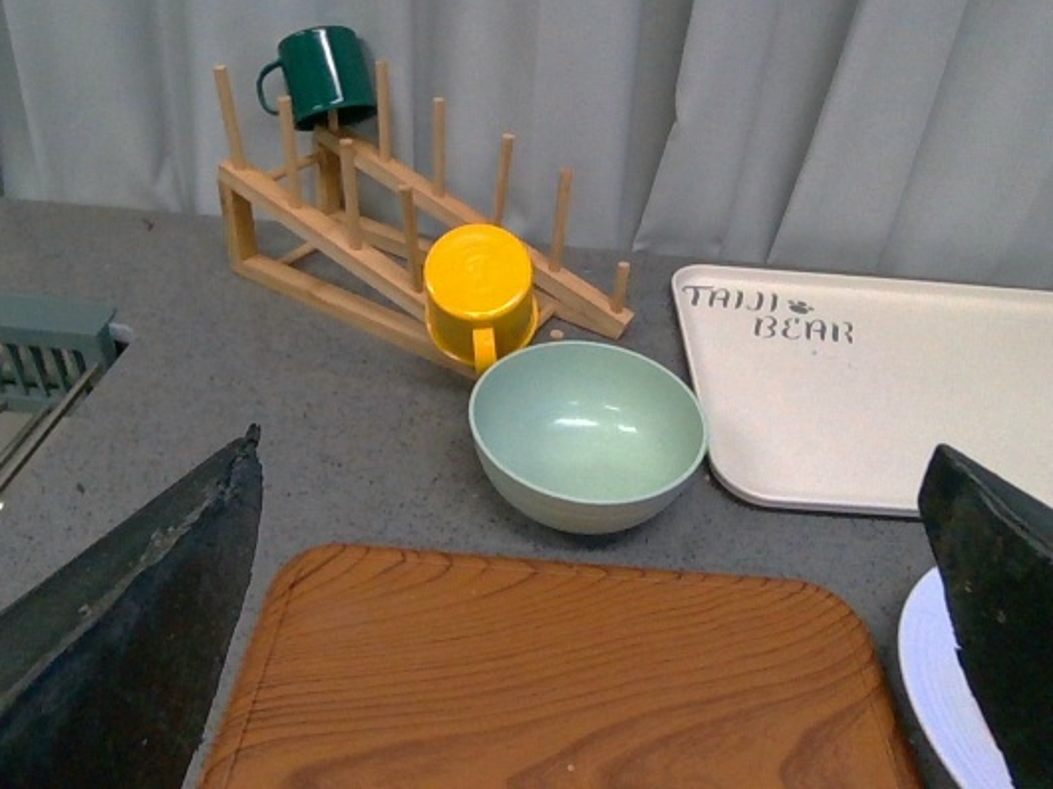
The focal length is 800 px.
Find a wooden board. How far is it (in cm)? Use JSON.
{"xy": [400, 668], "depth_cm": 36.9}
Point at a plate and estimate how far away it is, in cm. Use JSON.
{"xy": [938, 690], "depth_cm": 35.4}
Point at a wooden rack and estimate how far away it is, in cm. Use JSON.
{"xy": [374, 253], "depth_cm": 58.2}
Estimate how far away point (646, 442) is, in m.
0.494
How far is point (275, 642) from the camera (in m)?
0.376
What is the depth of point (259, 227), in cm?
72.3
